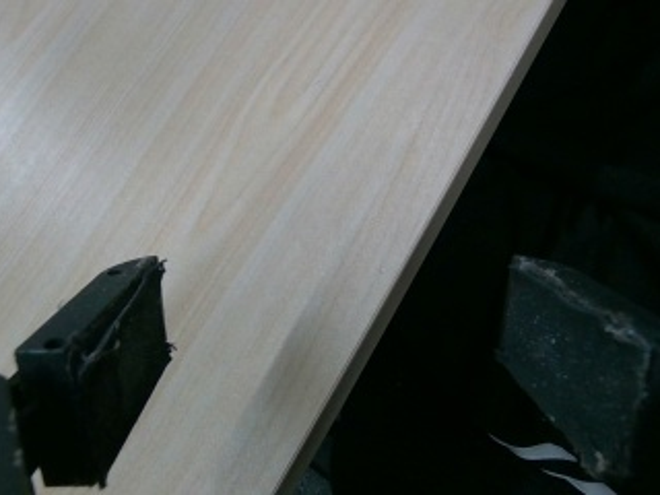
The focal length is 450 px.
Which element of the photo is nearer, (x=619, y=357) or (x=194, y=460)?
(x=619, y=357)

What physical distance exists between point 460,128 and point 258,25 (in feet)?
0.30

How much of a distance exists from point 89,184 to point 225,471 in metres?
0.12

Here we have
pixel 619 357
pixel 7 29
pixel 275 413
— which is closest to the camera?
pixel 619 357

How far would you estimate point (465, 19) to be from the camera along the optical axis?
0.14 metres

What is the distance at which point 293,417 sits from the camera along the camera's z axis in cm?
11.4

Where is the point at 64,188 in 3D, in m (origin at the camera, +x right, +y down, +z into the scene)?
(-0.104, -0.023, 0.168)

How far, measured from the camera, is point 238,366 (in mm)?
123

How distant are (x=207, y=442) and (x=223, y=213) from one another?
0.07 meters

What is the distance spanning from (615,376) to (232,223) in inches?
4.17

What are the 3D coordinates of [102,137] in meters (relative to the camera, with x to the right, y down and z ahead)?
(-0.091, -0.044, 0.173)

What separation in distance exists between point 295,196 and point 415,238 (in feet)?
0.13

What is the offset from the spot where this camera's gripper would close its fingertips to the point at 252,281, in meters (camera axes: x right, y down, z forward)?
(-0.024, 0.002, 0.017)

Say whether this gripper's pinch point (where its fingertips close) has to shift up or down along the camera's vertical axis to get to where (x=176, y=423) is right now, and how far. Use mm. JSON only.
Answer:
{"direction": "down", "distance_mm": 42}

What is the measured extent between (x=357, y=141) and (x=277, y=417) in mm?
83

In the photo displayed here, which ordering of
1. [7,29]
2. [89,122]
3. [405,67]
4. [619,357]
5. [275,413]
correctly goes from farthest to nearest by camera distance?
[7,29], [89,122], [405,67], [275,413], [619,357]

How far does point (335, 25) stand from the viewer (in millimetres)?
158

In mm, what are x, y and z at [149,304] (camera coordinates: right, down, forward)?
(-35, 11, 85)

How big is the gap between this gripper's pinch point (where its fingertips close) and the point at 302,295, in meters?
0.01

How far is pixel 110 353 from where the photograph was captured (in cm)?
6.9

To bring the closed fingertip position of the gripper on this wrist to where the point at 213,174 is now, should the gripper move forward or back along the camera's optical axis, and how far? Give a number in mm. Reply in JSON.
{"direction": "forward", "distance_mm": 36}

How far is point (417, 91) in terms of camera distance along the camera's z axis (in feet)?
0.45

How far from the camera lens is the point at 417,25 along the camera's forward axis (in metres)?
0.15

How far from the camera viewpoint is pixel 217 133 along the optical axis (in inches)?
6.14

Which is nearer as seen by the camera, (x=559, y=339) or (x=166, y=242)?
(x=559, y=339)

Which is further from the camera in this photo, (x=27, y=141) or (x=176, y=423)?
(x=27, y=141)

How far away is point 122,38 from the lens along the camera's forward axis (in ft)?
0.63
